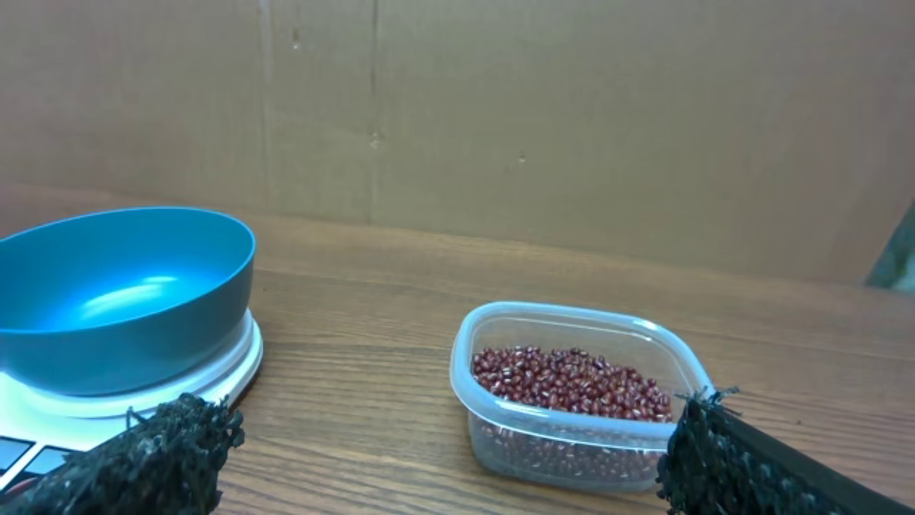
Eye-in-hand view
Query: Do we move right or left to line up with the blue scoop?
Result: left
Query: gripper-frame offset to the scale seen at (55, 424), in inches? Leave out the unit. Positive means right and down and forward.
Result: -9.3, 5.2, 5.2
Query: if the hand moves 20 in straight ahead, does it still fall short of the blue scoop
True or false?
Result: False
